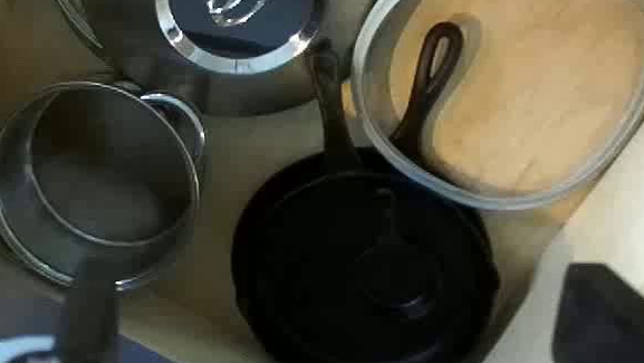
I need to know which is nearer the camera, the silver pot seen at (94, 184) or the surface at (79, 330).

The surface at (79, 330).

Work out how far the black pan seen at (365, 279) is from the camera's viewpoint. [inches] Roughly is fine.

33 inches.

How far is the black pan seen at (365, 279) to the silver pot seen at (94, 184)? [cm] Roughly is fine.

30 centimeters.

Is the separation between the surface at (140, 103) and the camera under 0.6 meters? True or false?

False.

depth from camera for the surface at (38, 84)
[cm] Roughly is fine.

83 centimeters.

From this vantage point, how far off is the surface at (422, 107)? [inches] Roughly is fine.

31 inches.

